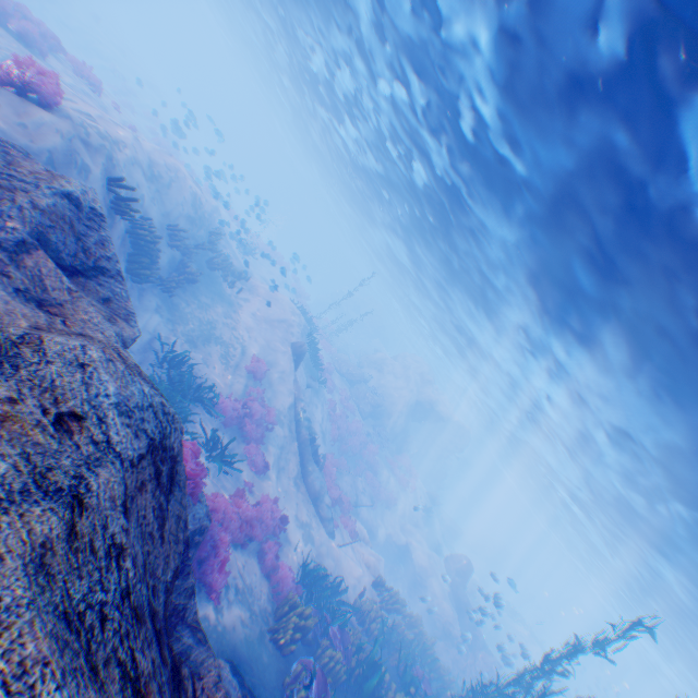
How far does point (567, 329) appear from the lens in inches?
526

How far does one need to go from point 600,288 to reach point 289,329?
15551 millimetres

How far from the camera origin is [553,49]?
7230 millimetres

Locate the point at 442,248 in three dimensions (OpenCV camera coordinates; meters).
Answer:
(5.60, -6.06, 20.95)

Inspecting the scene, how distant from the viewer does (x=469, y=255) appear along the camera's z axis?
17.8m

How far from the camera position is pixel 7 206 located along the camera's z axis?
412 cm

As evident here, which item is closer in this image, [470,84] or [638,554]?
[470,84]

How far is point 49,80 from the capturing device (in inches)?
303

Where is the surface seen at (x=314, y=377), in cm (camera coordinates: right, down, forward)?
(-218, 184, 2217)

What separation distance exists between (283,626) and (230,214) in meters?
32.5

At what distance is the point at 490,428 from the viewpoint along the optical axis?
4641 centimetres

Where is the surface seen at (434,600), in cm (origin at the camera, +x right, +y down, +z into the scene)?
(556, 1632, 2266)

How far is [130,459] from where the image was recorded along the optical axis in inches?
108

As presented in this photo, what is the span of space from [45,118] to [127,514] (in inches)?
351

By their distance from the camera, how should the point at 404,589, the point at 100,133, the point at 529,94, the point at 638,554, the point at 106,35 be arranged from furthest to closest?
the point at 106,35 → the point at 404,589 → the point at 638,554 → the point at 100,133 → the point at 529,94

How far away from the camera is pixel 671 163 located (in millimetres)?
6461

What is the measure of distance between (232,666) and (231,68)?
10251cm

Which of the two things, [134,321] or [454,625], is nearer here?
[134,321]

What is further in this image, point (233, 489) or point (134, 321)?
point (233, 489)

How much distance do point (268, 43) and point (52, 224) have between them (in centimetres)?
3604

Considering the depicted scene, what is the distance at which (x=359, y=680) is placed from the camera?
9.65m

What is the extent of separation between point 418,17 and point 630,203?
330 inches

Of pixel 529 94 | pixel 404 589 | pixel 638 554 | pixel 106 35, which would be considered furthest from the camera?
pixel 106 35
